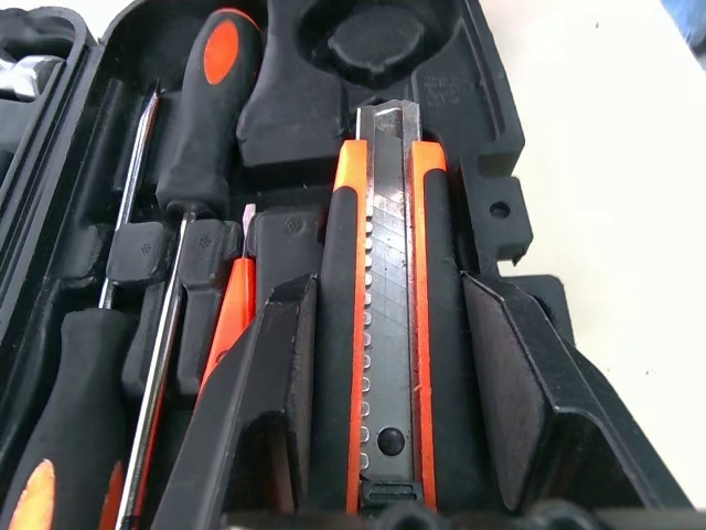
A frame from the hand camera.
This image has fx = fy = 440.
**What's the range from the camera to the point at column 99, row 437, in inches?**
Depth: 4 inches.

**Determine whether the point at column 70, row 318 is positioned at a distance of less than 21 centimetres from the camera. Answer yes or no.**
yes

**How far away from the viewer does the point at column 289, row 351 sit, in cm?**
7 centimetres.

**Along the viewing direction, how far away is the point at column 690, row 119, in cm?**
14 centimetres.

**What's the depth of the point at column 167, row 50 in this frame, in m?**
About 0.18 metres from the camera.

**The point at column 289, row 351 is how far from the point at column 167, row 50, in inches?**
Somewhere around 7 inches.

